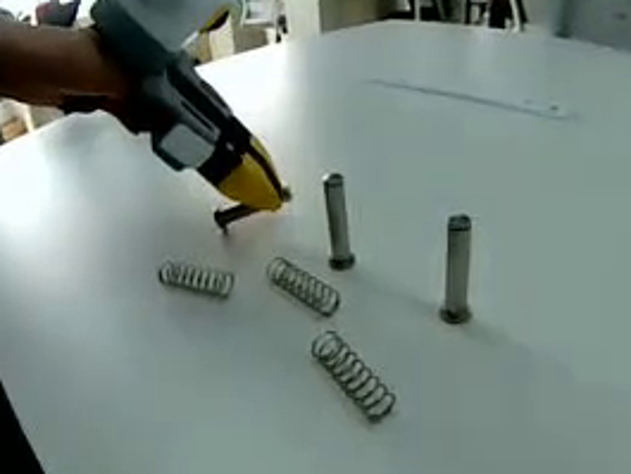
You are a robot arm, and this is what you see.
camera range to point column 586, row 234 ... 0.31 m
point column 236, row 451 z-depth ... 0.20 m
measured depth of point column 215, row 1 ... 0.27 m
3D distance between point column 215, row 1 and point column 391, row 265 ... 0.19 m
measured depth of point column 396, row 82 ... 0.69 m
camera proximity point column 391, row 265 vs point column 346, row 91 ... Point column 391, row 265
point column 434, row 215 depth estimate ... 0.36 m
